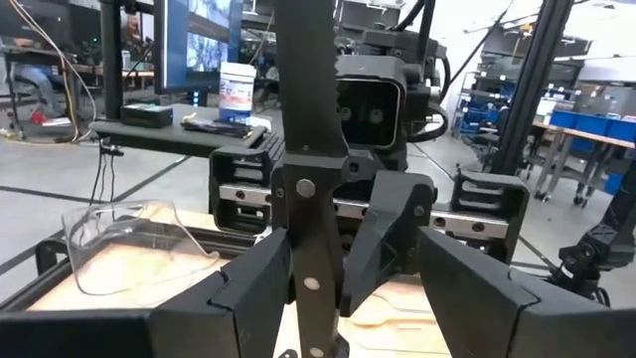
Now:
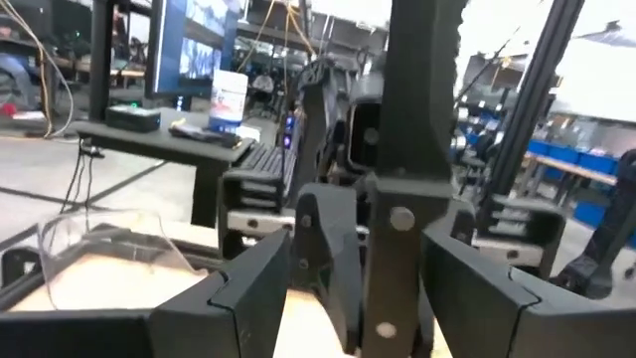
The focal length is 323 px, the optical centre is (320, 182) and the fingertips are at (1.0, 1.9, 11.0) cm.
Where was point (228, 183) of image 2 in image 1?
[217, 159]
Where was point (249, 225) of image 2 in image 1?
[237, 196]
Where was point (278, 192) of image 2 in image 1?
[263, 167]
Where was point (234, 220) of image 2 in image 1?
[224, 192]
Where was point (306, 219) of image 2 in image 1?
[280, 191]
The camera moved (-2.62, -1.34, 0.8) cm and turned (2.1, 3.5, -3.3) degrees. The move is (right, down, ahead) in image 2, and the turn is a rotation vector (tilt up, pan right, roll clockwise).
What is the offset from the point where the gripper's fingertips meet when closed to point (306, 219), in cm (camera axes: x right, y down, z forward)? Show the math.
Same point in image 1: (280, 191)
Lens distortion: small
Without the rotation = (280, 191) rotated by (-2.1, -3.5, 3.3) degrees = (259, 200)
Parallax in x = 259 - 306 = -47 px
Pixels from centre = 259 - 320 = -61 px
Depth = (focal length * move right - pixels from centre * move ahead) / parallax = (323 * (-2.62) - (-61) * 0.8) / (-47) = (-846.26 - (-48.8)) / (-47) = -797.46 / (-47) = 17.0 cm
Right of the camera = (x - centre x) * depth / focal length = (306 - 320) * 17.0 / 323 = -0.7 cm
Down from the camera = (y - centre y) * depth / focal length = (219 - 182) * 17.0 / 323 = 1.9 cm
From the fingertips = (right, down, depth) - fingertips = (-0.7, 1.9, 17.0) - (1.0, 1.9, 11.0) = (-1.7, 0.0, 6.0) cm
Is that point where the fingertips would close? no
